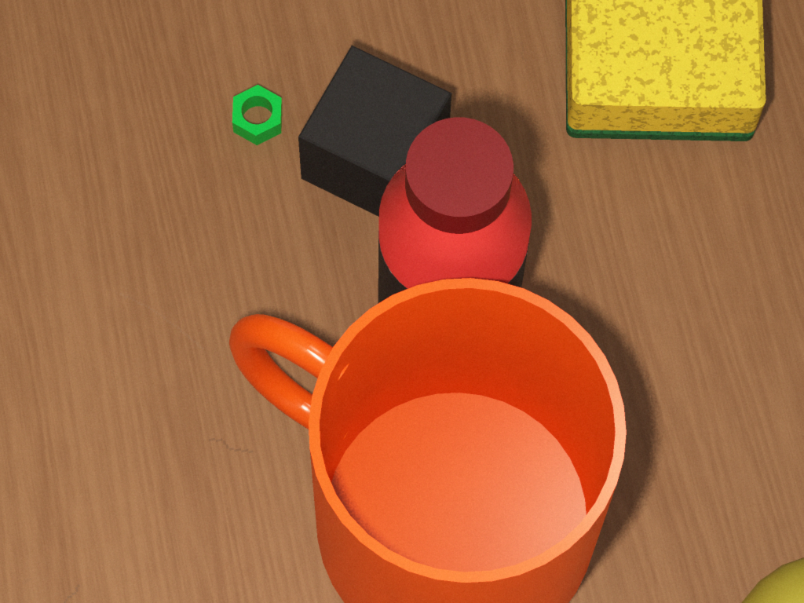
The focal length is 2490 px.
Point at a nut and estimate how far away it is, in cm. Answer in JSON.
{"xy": [250, 101], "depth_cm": 83.0}
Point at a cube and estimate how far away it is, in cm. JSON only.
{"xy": [367, 127], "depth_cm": 79.3}
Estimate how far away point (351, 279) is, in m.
0.814
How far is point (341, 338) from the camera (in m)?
0.699
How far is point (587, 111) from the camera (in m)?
0.810
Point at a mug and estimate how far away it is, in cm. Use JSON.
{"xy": [451, 443], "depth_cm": 79.1}
